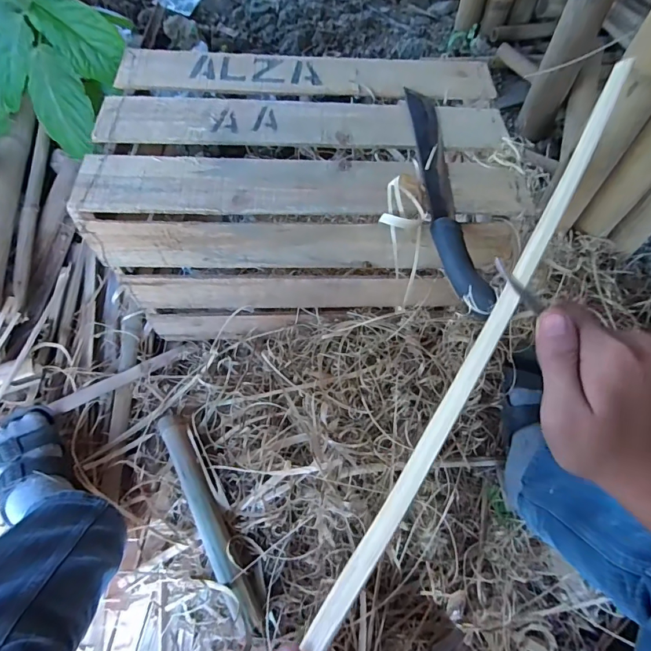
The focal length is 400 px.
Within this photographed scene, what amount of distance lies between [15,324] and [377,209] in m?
0.706

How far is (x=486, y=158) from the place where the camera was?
0.558 meters

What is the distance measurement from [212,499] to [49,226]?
70.3 centimetres

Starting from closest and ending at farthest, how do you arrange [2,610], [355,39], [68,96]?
[2,610] < [68,96] < [355,39]

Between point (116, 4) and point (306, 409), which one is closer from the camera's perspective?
point (306, 409)

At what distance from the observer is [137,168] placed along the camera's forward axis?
1.715 ft

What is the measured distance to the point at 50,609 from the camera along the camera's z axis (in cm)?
39.3

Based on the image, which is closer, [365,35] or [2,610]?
[2,610]

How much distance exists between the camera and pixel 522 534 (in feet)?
2.099

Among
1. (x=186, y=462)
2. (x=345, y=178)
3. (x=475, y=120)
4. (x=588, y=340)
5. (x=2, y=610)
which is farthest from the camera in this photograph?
(x=186, y=462)

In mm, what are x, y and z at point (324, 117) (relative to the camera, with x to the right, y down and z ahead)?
(-2, -303, 588)

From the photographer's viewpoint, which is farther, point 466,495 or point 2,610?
point 466,495

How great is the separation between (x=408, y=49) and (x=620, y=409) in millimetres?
1395

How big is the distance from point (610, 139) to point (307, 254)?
22.07 inches

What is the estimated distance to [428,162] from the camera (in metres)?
0.547

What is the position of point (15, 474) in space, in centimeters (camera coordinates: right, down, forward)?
(-47.1, 22.7, 61.3)

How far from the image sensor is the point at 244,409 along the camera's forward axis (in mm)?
704

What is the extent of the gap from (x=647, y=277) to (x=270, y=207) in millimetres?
863

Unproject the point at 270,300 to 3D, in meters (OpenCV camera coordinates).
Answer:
(-0.094, -0.043, 0.684)

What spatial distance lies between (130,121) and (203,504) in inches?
23.13

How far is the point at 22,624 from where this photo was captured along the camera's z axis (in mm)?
351

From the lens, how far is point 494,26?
129.7cm

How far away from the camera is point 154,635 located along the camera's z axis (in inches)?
23.98
